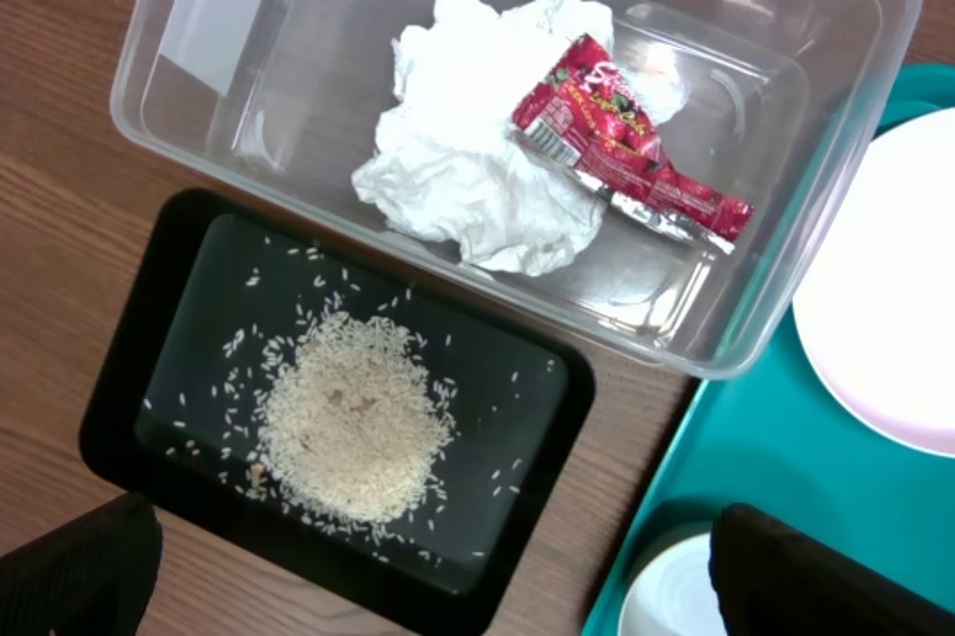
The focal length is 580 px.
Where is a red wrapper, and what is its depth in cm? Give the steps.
Location: (581, 118)
Edge pixels: (548, 77), (719, 248)
Span in the image = √((719 − 548)² + (248 − 77)²) = 242 px
True span ≈ 12.7 cm
Depth = focal length × true span ÷ span in the image = 580 × 12.7 ÷ 242 = 30.4 cm
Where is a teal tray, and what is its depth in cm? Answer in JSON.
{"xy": [770, 451], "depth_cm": 33.7}
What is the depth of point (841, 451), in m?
0.332
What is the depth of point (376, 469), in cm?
36.5
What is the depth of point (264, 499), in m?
0.377
